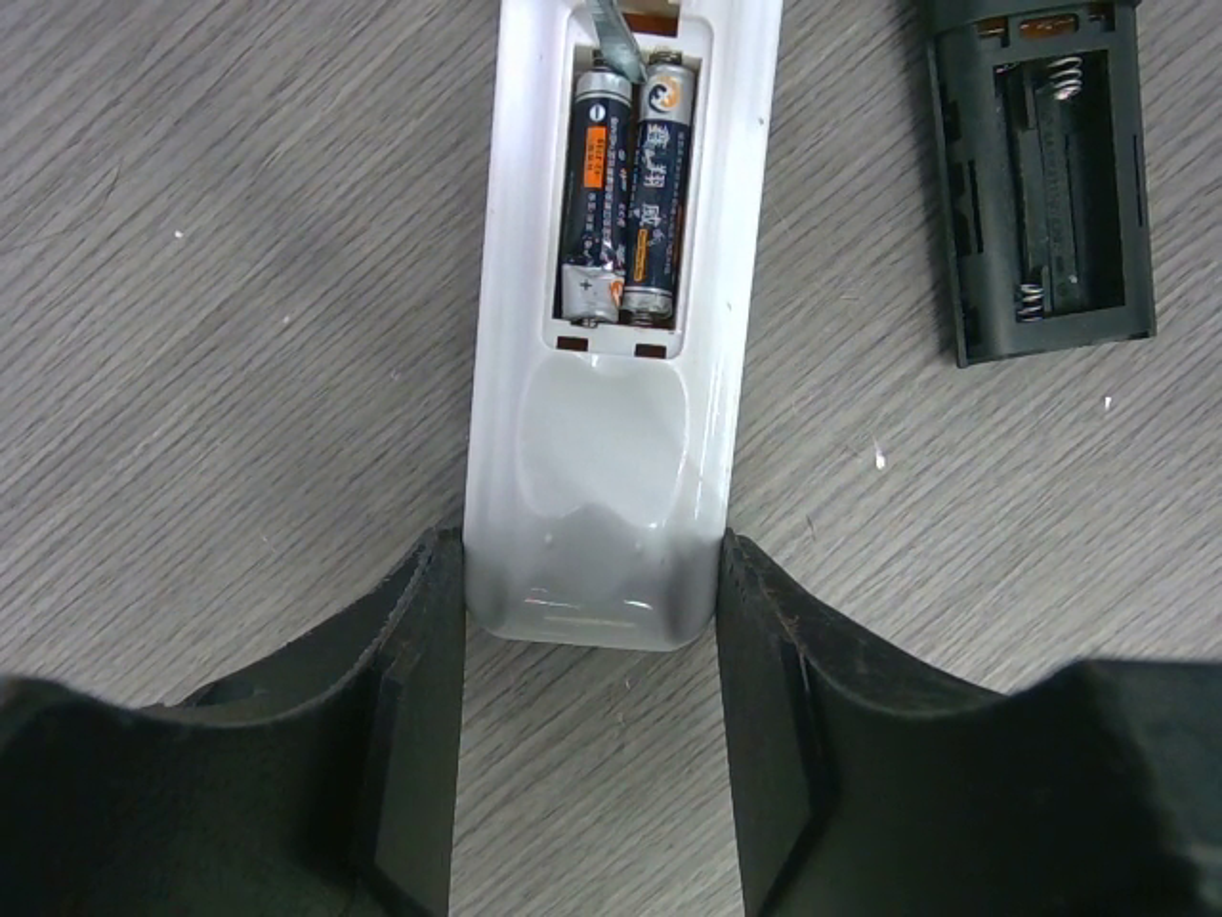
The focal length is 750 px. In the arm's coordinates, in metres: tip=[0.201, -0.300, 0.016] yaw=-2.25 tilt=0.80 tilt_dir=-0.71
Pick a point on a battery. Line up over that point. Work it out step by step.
Battery: pixel (669, 96)
Going straight down, the gripper lands at: (595, 554)
Error right in the image ~ 0.012 m
Error up in the image ~ 0.080 m
Image right, in the arm's axes = (cos(yaw), sin(yaw)) = (cos(-2.25), sin(-2.25)) = (-0.628, -0.778)
Image up, in the arm's axes = (-sin(yaw), cos(yaw)) = (0.778, -0.628)
Move = error right * image right + error up * image up = 0.012 * (-0.628, -0.778) + 0.080 * (0.778, -0.628) = (0.055, -0.060) m
Target = tip + move = (0.201, -0.300) + (0.055, -0.060) = (0.256, -0.360) m
Distance to move = sqrt(0.055**2 + (-0.060)**2) = 0.081 m
Already lined up (within 0.02 m)? 0.081 >= 0.02, so no
